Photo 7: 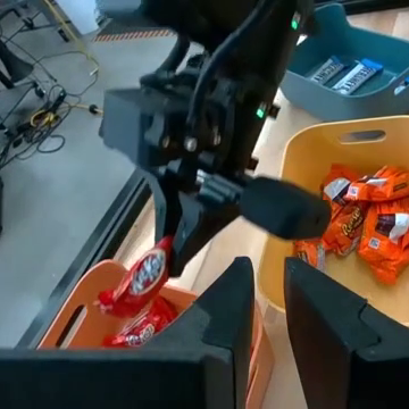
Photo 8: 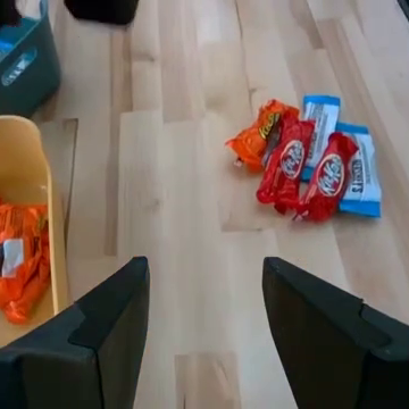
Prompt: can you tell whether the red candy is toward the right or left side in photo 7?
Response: left

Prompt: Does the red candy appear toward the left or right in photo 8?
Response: right

